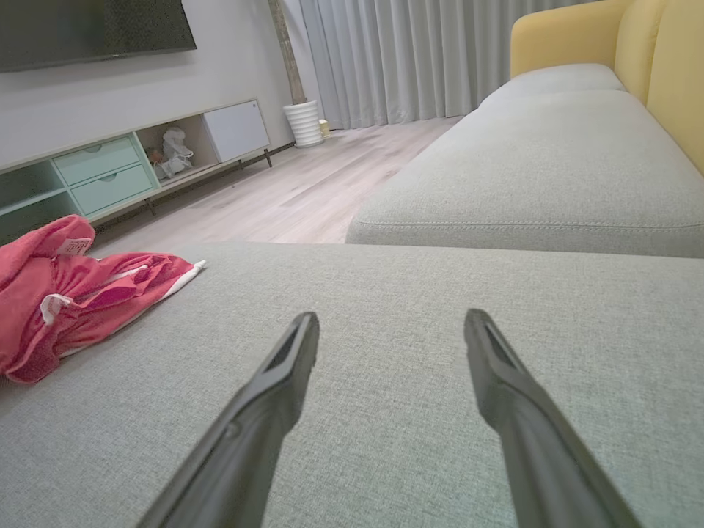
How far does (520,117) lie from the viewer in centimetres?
93.0

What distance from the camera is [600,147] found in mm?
604

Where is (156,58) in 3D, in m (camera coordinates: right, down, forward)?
(-1.273, -1.344, 2.551)

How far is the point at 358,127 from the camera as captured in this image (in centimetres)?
409.8

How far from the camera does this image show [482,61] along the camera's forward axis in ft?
10.650

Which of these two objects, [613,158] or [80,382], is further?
[613,158]

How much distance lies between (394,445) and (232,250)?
16.18 inches

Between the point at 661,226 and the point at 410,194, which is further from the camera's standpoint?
the point at 410,194

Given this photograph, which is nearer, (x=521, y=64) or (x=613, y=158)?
(x=613, y=158)

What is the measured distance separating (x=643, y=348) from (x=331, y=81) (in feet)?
14.239

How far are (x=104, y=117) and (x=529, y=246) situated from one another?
262.8 cm

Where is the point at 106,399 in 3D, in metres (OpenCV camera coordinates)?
(-0.180, 0.100, 0.271)

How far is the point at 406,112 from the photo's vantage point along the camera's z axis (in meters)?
3.780

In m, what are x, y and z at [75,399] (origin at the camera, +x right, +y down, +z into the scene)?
(-0.211, 0.103, 0.281)

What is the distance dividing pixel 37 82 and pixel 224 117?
971 mm

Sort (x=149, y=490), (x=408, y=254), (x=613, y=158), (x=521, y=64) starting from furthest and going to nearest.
(x=521, y=64)
(x=613, y=158)
(x=408, y=254)
(x=149, y=490)

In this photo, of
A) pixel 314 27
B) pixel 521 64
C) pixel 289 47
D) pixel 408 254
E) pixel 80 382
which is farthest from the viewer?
pixel 314 27

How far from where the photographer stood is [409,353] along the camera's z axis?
0.230 metres

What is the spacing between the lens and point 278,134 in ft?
11.677

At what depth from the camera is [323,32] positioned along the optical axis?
150.86 inches

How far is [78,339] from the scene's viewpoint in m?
0.339

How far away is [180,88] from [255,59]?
860mm

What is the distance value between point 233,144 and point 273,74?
47.34 inches
